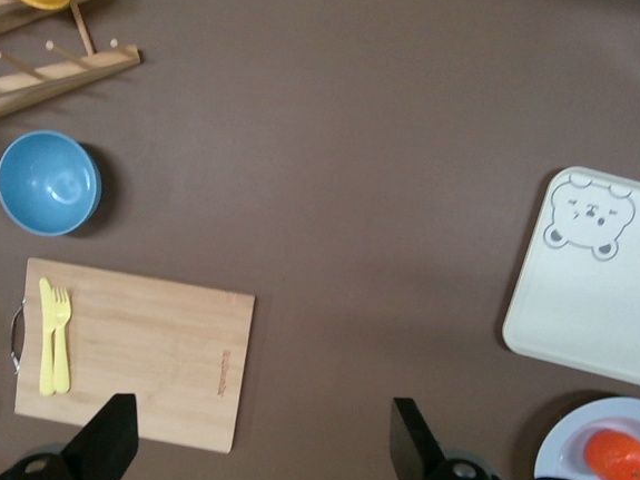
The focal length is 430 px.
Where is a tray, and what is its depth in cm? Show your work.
Location: (576, 314)
Endpoints: (570, 367), (619, 177)
Span in the image = sqrt((619 - 570)^2 + (367 - 177)^2) = 196 px
True span ≈ 26.9 cm
Depth = focal length * true span / span in the image = 430 * 26.9 / 196 = 59.0 cm
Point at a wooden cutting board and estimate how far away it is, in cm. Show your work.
Location: (166, 342)
Endpoints: (25, 337), (242, 374)
Span in the image = sqrt((242 - 25)^2 + (374 - 337)^2) = 220 px
True span ≈ 32.2 cm
Depth = focal length * true span / span in the image = 430 * 32.2 / 220 = 62.9 cm
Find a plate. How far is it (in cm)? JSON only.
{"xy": [559, 459], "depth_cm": 61.8}
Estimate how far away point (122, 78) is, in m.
0.59
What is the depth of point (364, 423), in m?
0.63
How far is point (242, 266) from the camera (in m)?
0.61
